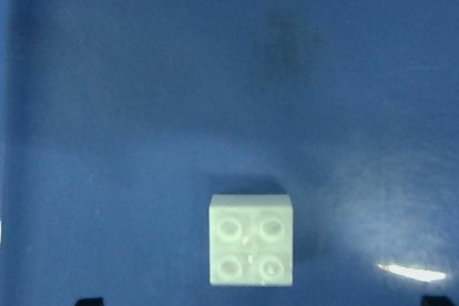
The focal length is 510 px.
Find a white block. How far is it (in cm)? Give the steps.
Pixel: (250, 225)
Endpoints: (251, 195), (251, 285)
Size in the image = 285 - 195 = 90 px
Actual size: about 3.4 cm
Depth = focal length * actual size / size in the image = 510 * 3.4 / 90 = 19.3 cm
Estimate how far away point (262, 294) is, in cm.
21.7
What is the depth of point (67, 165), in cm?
21.3
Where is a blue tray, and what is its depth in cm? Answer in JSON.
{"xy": [161, 31], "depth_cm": 20.4}
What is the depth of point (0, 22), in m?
0.204
